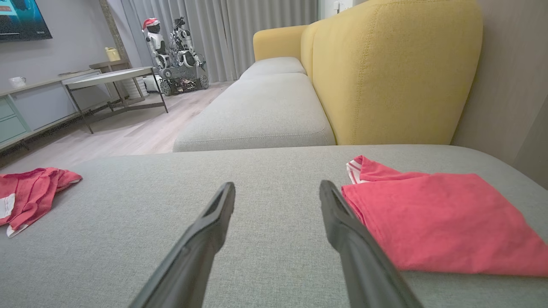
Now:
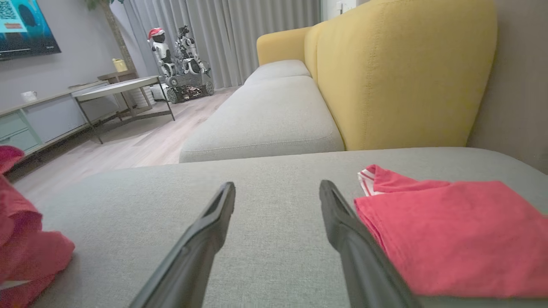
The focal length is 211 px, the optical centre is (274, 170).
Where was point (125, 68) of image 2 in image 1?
[118, 58]
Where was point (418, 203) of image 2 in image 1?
[399, 190]
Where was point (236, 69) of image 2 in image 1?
[231, 63]
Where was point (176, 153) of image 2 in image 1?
[169, 145]
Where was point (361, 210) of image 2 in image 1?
[347, 195]
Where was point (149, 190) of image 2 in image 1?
[144, 176]
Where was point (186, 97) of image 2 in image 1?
[180, 90]
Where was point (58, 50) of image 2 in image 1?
[49, 36]
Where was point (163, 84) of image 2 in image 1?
[157, 76]
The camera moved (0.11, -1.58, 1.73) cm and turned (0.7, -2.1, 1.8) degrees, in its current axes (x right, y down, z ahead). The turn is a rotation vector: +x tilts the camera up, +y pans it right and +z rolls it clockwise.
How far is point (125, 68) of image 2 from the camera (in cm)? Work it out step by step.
In image 1: (118, 58)
Lens distortion: small
Without the rotation = (118, 58) rotated by (-0.7, 2.1, -1.8) degrees = (127, 69)
Parallax in x = 127 − 125 = 2 px, too small to triangulate
Depth ≈ 272.5 cm
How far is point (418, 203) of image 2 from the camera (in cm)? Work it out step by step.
In image 1: (399, 190)
Lens distortion: small
Without the rotation = (399, 190) rotated by (-0.7, 2.1, -1.8) degrees = (410, 189)
Parallax in y = 189 − 203 = -14 px
Pixels from centre = 189 − 170 = 19 px
Depth = (focal length × move down − pixels from centre × move ahead) ÷ parallax = (211 × (-1.58) − 19 × 1.73) ÷ (-14) = (-333.38 − 32.87) ÷ (-14) = -366.25 ÷ (-14) = 26.2 cm
